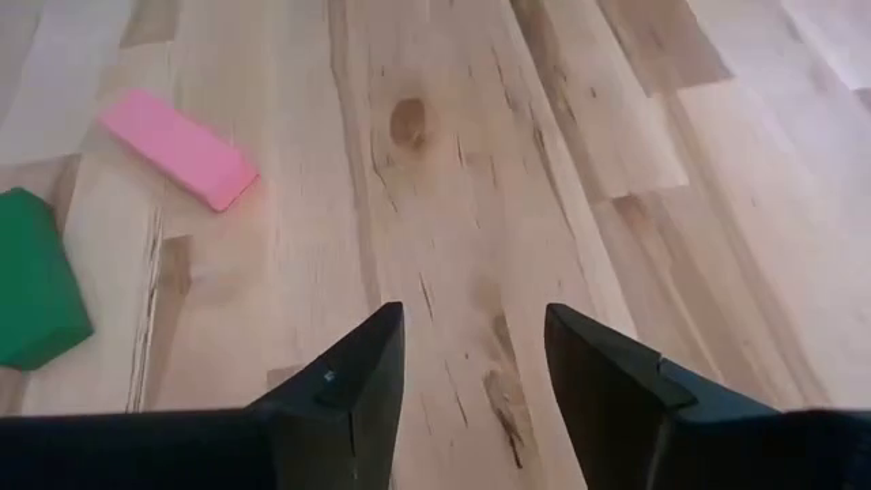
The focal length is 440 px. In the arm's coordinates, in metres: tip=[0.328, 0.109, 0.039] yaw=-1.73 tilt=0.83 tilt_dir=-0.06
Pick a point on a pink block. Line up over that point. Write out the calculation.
Pink block: pixel (204, 164)
Going straight down, the gripper lands at: (488, 362)
Offset right in the picture ≈ -0.116 m
Offset up in the picture ≈ 0.081 m
Picture right, in the arm's axes = (cos(yaw), sin(yaw)) = (cos(-1.73), sin(-1.73)) = (-0.159, -0.987)
Picture up, in the arm's axes = (-sin(yaw), cos(yaw)) = (0.987, -0.159)
Move = offset right × picture right + offset up × picture up = -0.116 × (-0.159, -0.987) + 0.081 × (0.987, -0.159) = (0.098, 0.102) m
Goal = tip + move = (0.328, 0.109) + (0.098, 0.102) = (0.426, 0.211) m
Length of the move = √(0.098² + 0.102²) = 0.141 m
Already lined up (within 0.02 m)? 0.141 ≥ 0.02, so no
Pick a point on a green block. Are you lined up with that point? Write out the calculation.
Green block: pixel (44, 315)
Going straight down, the gripper lands at: (488, 362)
Offset right in the picture ≈ -0.157 m
Offset up in the picture ≈ 0.014 m
Picture right, in the arm's axes = (cos(yaw), sin(yaw)) = (cos(-1.73), sin(-1.73)) = (-0.159, -0.987)
Picture up, in the arm's axes = (-sin(yaw), cos(yaw)) = (0.987, -0.159)
Move = offset right × picture right + offset up × picture up = -0.157 × (-0.159, -0.987) + 0.014 × (0.987, -0.159) = (0.039, 0.153) m
Goal = tip + move = (0.328, 0.109) + (0.039, 0.153) = (0.367, 0.262) m
Length of the move = √(0.039² + 0.153²) = 0.158 m
Lined up (within 0.02 m)? 0.158 ≥ 0.02, so no
